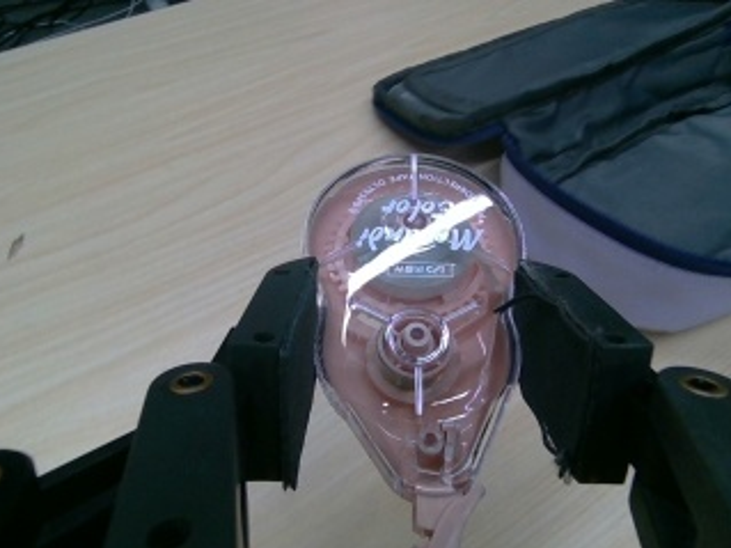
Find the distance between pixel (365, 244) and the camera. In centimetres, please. around 10.2 centimeters
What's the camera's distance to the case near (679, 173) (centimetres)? around 25.0 centimeters
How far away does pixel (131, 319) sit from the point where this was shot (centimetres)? around 22.3 centimeters
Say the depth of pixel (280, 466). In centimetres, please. around 7.4 centimeters
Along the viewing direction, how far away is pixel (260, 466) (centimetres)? around 7.4 centimeters
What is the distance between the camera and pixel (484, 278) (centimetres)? around 9.7 centimeters
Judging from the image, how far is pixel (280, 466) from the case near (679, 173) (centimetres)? around 25.9 centimeters
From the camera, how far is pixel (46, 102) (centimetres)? around 33.8 centimeters
